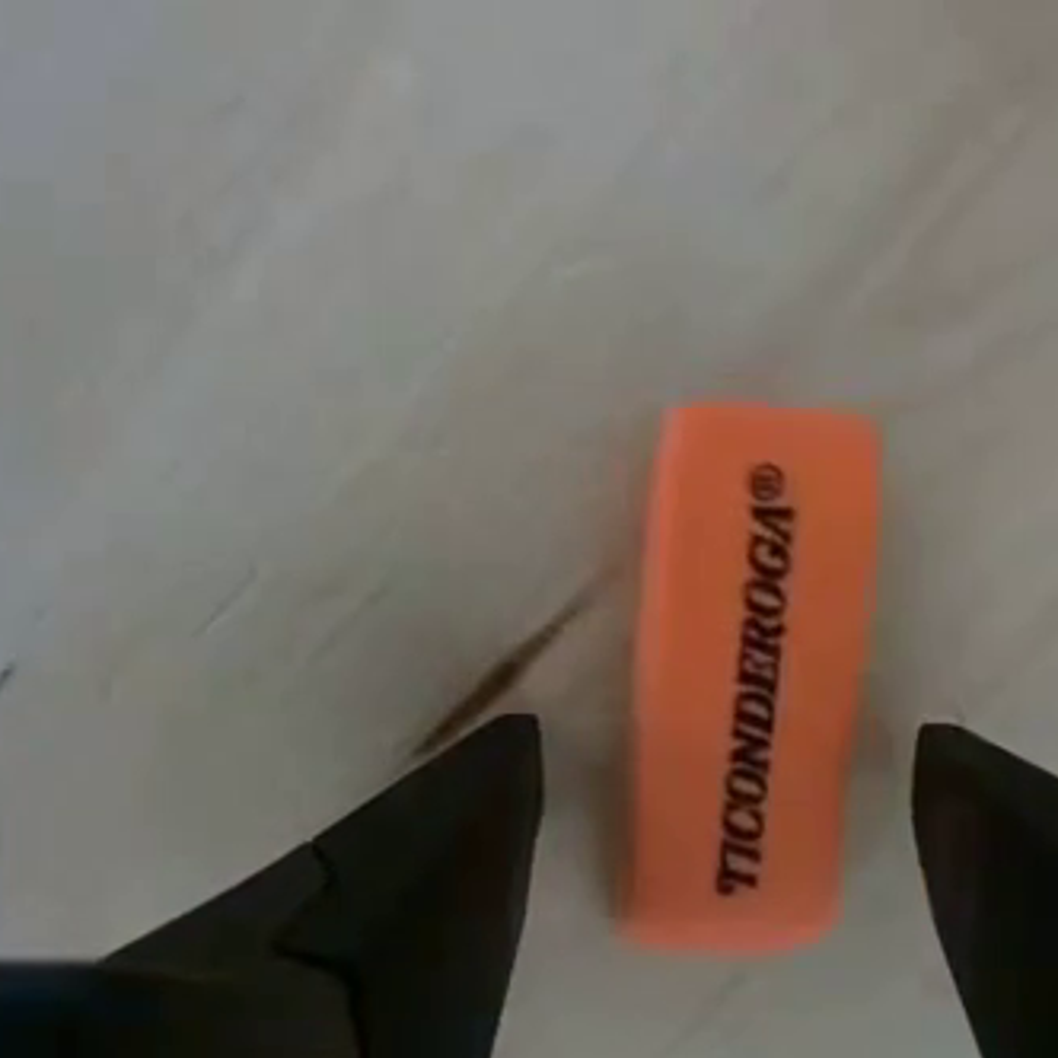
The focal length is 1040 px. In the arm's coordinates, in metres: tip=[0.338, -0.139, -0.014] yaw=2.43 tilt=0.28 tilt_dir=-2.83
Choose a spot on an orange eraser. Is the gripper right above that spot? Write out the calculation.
Orange eraser: pixel (760, 543)
Where the gripper would land: (720, 764)
Error right in the image: about 0.000 m
Error up in the image: about 0.025 m
Image right, in the arm's axes = (cos(yaw), sin(yaw)) = (cos(2.43), sin(2.43)) = (-0.757, 0.653)
Image up, in the arm's axes = (-sin(yaw), cos(yaw)) = (-0.653, -0.757)
Move = error right * image right + error up * image up = 0.000 * (-0.757, 0.653) + 0.025 * (-0.653, -0.757) = (-0.016, -0.019) m
Goal = tip + move = (0.338, -0.139) + (-0.016, -0.019) = (0.322, -0.158) m
Length of the move = sqrt((-0.016)^2 + (-0.019)^2) = 0.025 m
Lined up (within 0.02 m)? 0.025 >= 0.02, so no
